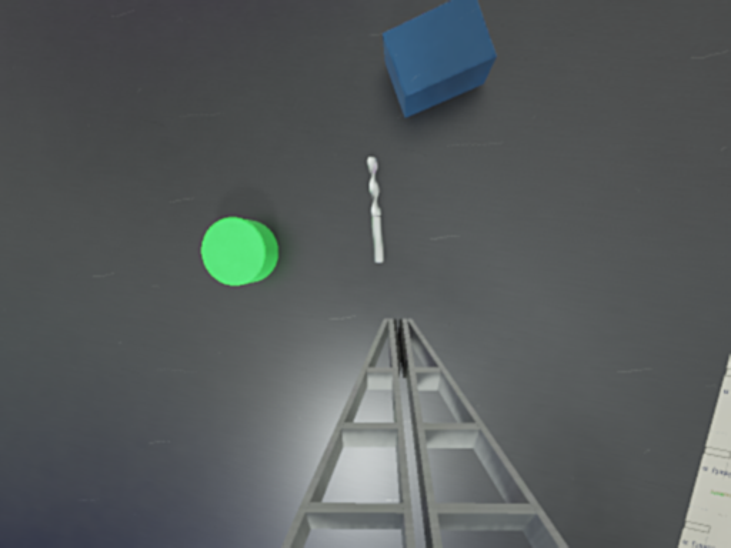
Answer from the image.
nearest to cam (the cylinder at pixel (239,251)|the block at pixel (439,54))	block
the spot at (144,103) distance from viewpoint (inches)	9
Euclidean distance the block at pixel (439,54) to the cylinder at pixel (239,251) (inches)	7
range to the spot at (157,230) (inches)	9
the spot at (150,139) distance from viewpoint (inches)	9
lens-to-spot at (450,330) distance (inches)	8
